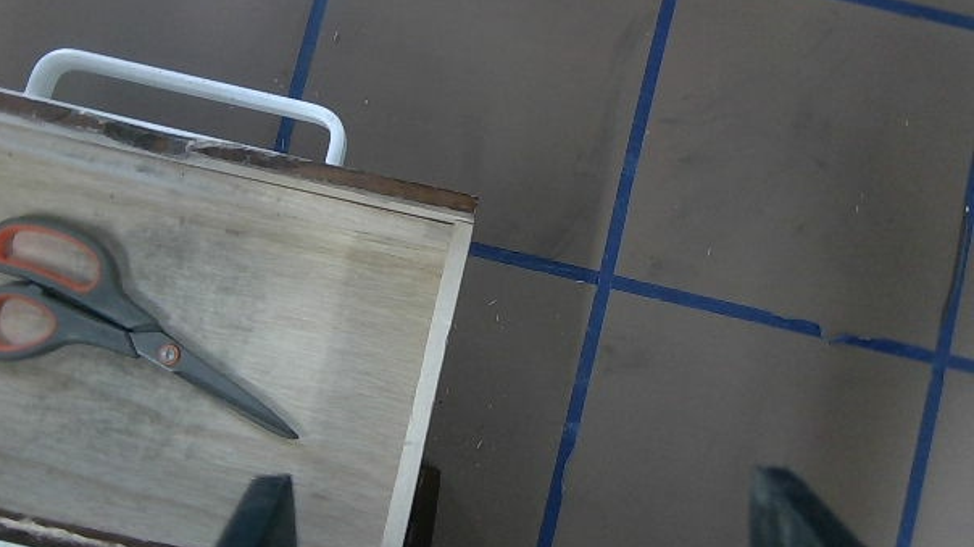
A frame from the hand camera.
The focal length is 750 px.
The straight-line distance between the gripper tips and the scissors is 12.9in.
